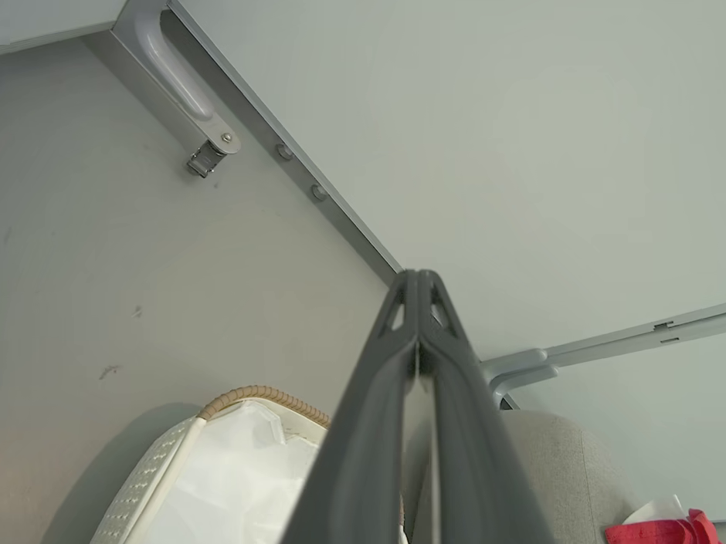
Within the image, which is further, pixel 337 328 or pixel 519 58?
pixel 337 328

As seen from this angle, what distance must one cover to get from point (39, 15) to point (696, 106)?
30.29 inches

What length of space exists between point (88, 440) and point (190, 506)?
12.3 cm

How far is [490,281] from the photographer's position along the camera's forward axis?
2.415 ft

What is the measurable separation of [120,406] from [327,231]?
45.3 cm

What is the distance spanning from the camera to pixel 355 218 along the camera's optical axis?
28.99 inches

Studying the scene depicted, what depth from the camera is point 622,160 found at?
513mm

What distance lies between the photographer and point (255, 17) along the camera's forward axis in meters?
0.549

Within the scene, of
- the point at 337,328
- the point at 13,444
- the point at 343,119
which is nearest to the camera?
the point at 13,444

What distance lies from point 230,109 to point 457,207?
17.43 inches

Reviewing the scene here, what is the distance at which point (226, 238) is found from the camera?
0.600 m

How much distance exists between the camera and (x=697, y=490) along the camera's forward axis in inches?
39.43

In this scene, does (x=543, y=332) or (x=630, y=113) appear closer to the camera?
(x=630, y=113)

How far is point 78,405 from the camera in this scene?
41.0 cm

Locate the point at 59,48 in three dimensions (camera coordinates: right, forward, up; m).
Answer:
(-0.398, 0.504, 0.292)

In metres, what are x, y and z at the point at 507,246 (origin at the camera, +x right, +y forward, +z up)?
(0.268, 0.671, 0.048)

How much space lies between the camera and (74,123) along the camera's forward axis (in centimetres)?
49.3

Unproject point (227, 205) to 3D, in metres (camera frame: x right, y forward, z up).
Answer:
(-0.213, 0.621, 0.107)

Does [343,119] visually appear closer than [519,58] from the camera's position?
No

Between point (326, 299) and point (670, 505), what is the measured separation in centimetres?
60.2

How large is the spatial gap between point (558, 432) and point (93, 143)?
0.779 m

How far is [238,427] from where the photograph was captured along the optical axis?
16.23 inches

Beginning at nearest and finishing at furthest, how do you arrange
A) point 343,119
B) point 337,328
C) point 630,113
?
point 630,113
point 343,119
point 337,328
